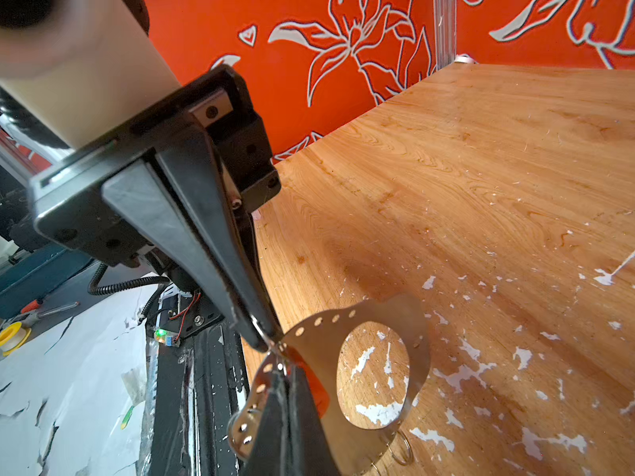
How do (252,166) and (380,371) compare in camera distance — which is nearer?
(252,166)

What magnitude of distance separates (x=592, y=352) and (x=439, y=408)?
124 millimetres

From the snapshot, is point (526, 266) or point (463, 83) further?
point (463, 83)

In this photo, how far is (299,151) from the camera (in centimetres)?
68.2

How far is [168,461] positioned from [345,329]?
28.0 centimetres

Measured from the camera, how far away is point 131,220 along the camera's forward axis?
91 millimetres

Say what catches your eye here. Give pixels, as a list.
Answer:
- key ring [410, 458]

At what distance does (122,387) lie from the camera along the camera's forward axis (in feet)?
1.116

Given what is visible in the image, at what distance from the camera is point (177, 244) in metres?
0.090

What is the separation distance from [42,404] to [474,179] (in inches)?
28.00

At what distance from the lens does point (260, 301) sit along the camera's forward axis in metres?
0.091

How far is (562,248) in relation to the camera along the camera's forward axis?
0.301 m

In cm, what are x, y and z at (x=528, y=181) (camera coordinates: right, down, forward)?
(27.2, -7.0, 37.9)

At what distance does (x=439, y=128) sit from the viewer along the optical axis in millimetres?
540

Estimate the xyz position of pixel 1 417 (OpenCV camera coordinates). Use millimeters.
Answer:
(-486, 259, 365)

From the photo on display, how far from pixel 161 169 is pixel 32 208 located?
49 mm

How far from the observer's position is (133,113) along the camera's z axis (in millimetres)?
106

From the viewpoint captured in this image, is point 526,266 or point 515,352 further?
point 526,266
